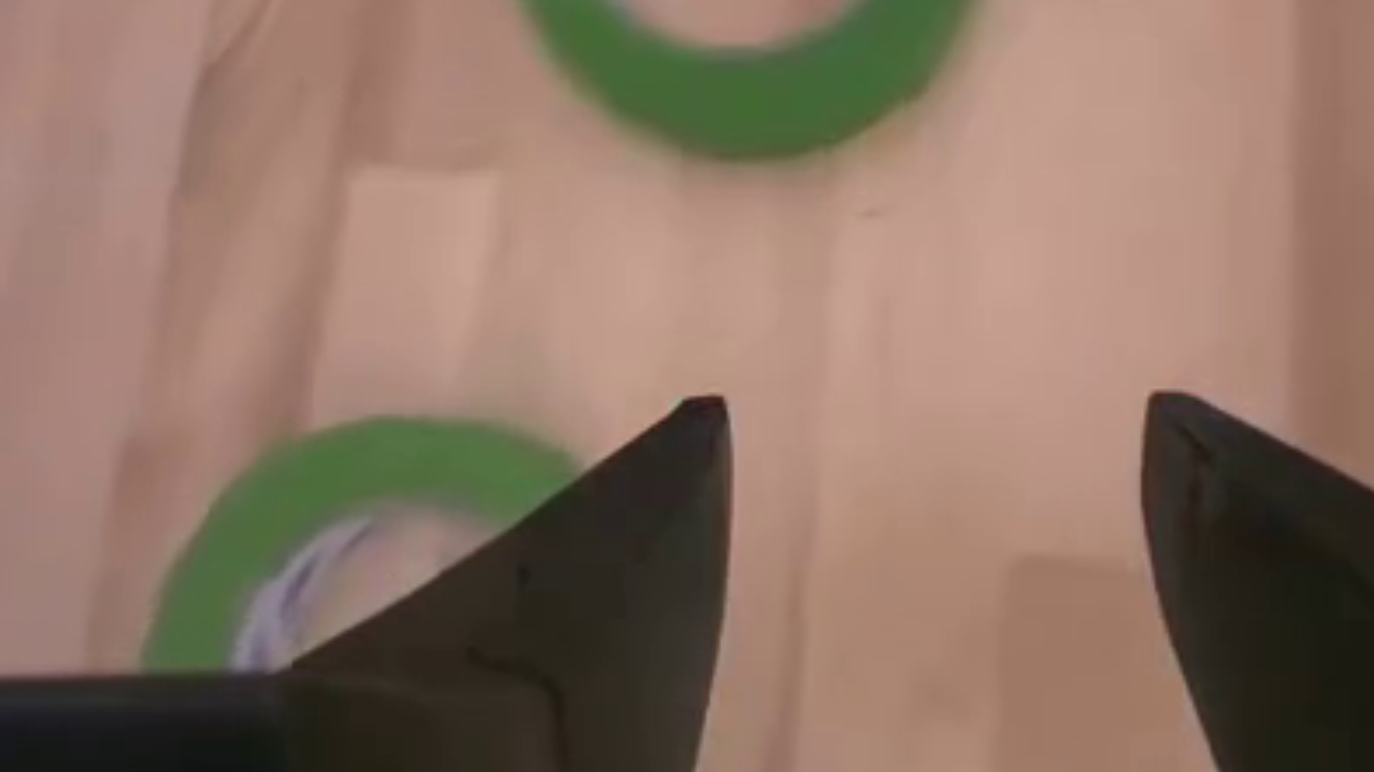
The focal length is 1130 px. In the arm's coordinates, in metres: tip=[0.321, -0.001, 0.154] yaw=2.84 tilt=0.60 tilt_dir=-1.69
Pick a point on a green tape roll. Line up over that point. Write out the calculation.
Green tape roll: at (746, 102)
Where the gripper would land: (968, 489)
Offset right in the image: about -0.052 m
Offset up in the image: about 0.093 m
Image right, in the arm's axes = (cos(yaw), sin(yaw)) = (cos(2.84), sin(2.84)) = (-0.955, 0.297)
Image up, in the arm's axes = (-sin(yaw), cos(yaw)) = (-0.297, -0.955)
Move = offset right * image right + offset up * image up = -0.052 * (-0.955, 0.297) + 0.093 * (-0.297, -0.955) = (0.022, -0.104) m
Target = tip + move = (0.321, -0.001) + (0.022, -0.104) = (0.343, -0.105) m
Length of the move = sqrt(0.022^2 + (-0.104)^2) = 0.106 m
Lined up to begin with (within 0.02 m)? 0.106 >= 0.02, so no
